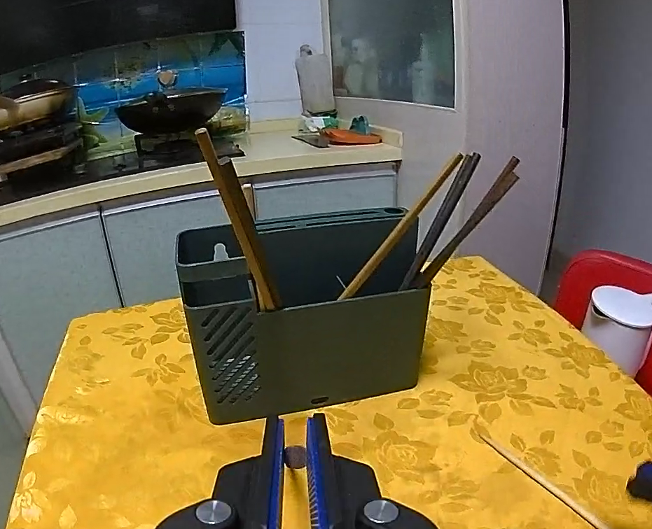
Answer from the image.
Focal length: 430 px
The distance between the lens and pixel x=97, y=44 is 42.7 inches.
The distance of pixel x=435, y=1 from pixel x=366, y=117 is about 19.0 inches.
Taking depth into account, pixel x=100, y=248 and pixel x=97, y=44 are 27.5 inches apart.
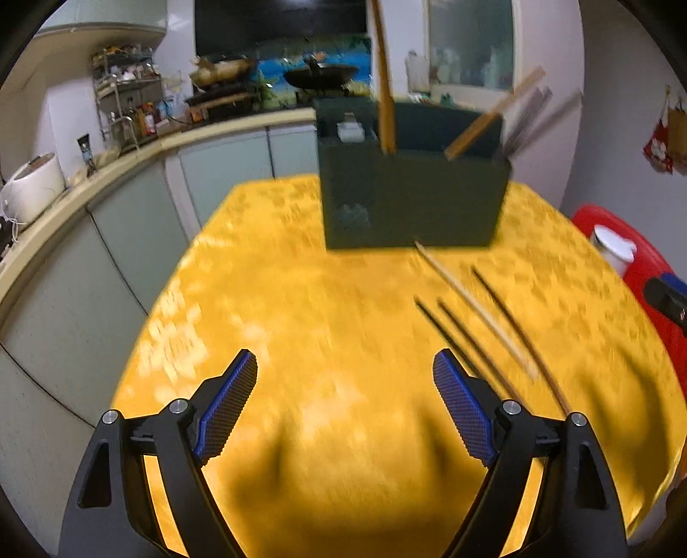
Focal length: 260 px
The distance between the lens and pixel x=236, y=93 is 30.0 inches.
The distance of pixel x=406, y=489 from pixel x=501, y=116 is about 14.0 inches.
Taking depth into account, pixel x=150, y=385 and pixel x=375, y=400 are 7.4 inches apart.
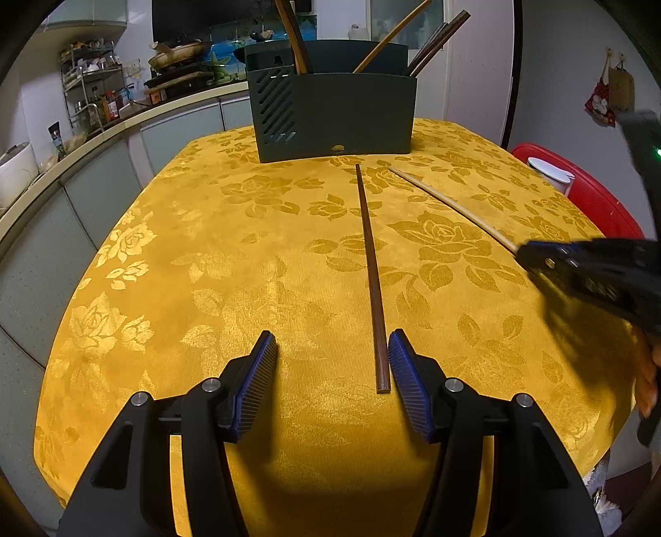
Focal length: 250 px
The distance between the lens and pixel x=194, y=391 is 2.6 inches.
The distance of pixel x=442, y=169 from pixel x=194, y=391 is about 13.1 inches.
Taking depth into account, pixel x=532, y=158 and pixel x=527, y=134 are 66.0 inches apart.
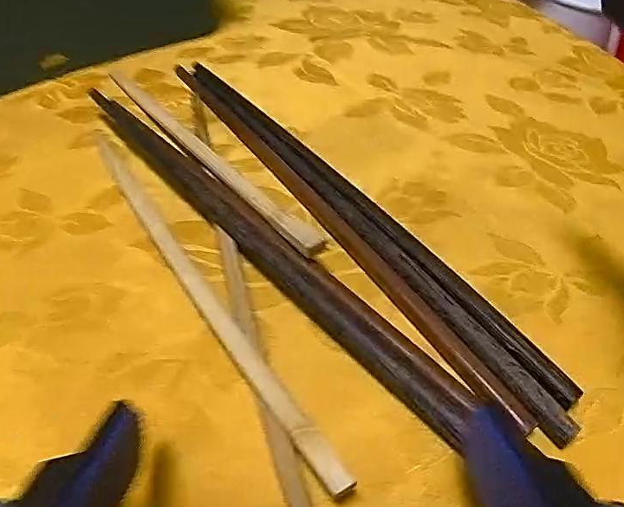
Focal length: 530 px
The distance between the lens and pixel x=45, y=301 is 6.5 inches.
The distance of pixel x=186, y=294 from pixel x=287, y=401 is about 2.2 inches.
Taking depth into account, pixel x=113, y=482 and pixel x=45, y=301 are 3.8 inches apart.
